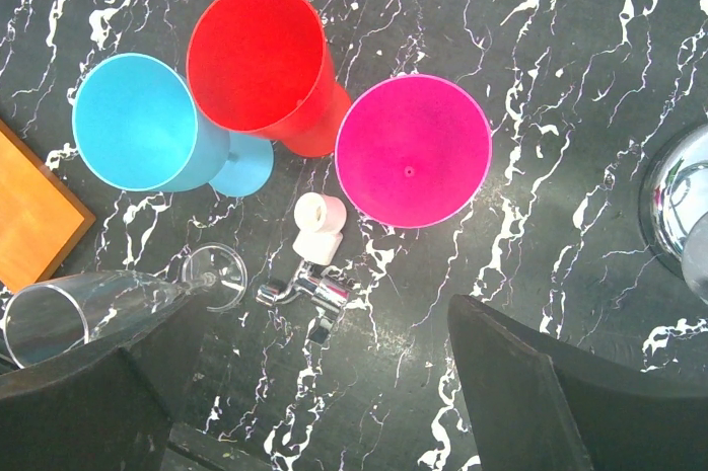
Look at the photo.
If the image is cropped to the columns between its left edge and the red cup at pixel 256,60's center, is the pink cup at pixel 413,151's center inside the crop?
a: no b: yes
a
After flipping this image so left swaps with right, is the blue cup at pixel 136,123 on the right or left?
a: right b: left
a
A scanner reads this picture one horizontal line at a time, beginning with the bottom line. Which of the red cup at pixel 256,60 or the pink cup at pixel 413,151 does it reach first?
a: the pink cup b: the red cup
a
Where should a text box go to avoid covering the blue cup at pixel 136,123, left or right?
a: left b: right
b
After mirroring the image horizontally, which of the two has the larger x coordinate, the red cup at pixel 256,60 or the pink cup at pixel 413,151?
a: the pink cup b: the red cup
b
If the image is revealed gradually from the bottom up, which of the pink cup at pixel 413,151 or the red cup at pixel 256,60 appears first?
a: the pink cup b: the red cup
a
